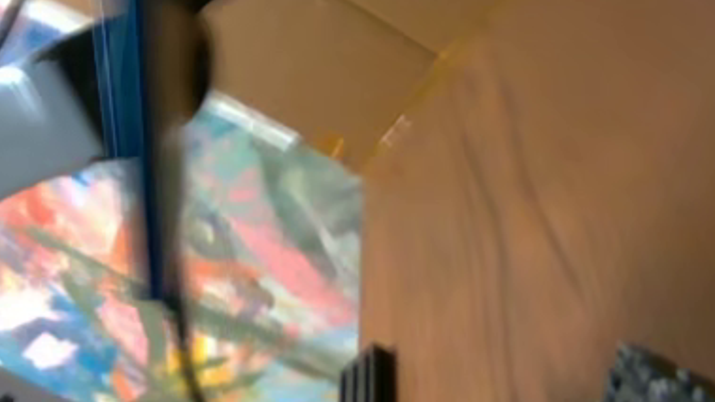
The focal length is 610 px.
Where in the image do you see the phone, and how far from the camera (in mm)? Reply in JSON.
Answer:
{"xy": [133, 100], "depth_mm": 110}

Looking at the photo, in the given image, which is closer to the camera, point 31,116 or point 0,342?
point 31,116

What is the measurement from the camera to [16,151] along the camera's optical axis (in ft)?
0.844

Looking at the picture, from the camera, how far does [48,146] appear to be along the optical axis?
0.849 feet

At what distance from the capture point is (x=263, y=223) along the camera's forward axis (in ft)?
3.161

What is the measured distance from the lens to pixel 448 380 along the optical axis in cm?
49.1

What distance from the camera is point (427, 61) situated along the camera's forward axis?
0.789 m

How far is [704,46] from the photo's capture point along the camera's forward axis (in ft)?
1.379

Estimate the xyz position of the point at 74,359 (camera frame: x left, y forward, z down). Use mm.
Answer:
(558, 1147, 313)

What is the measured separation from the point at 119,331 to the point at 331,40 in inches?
27.12

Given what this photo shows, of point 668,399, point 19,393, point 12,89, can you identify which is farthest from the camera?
point 19,393

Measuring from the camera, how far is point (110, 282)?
1.036 metres

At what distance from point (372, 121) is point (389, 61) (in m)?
0.092

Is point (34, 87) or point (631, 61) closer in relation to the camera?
point (34, 87)

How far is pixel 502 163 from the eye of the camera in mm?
567

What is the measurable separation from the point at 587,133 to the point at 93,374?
1061 mm

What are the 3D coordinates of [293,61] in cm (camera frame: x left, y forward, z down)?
(8.6, 80.1, -18.4)

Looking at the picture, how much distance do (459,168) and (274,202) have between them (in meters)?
0.387
